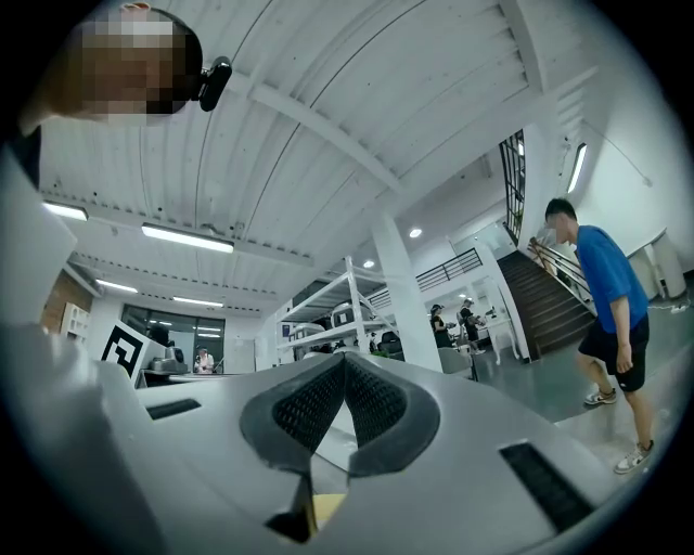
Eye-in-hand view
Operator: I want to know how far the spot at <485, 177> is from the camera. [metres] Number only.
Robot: 4.30
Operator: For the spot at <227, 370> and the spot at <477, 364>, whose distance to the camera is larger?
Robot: spot at <227, 370>
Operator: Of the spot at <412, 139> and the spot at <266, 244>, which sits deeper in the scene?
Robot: spot at <266, 244>
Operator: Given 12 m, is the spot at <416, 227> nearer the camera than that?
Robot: yes
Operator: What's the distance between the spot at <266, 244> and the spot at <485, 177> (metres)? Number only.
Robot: 7.15
